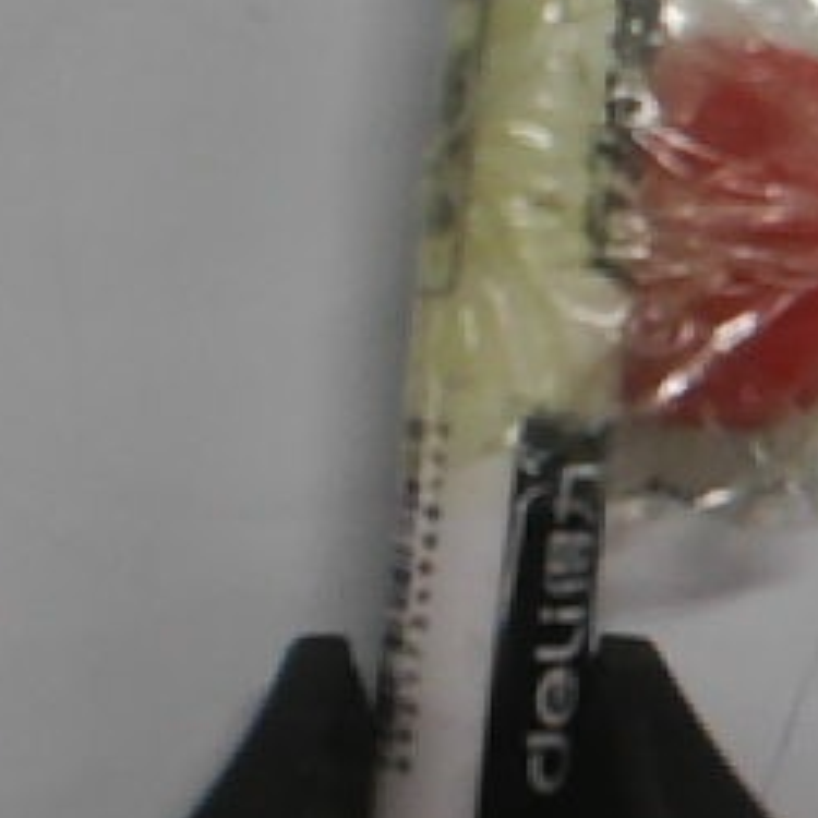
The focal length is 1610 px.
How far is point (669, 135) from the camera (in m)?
0.113
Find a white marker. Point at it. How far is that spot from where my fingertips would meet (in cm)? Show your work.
Where the fingertips would meet: at (470, 756), depth ≈ 11.6 cm
White marker: at (521, 305), depth ≈ 10.8 cm
Ahead = object depth - fingertip depth = 10.8 - 11.6 = -0.8 cm
Right of the fingertips ≈ 0.3 cm
Down from the fingertips ≈ -3.2 cm
Straight-line distance = sqrt(ahead^2 + right^2 + down^2) = sqrt((-0.8)^2 + 0.3^2 + (-3.2)^2) = 3.3 cm
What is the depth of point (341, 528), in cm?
12.5
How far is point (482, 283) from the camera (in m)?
0.108
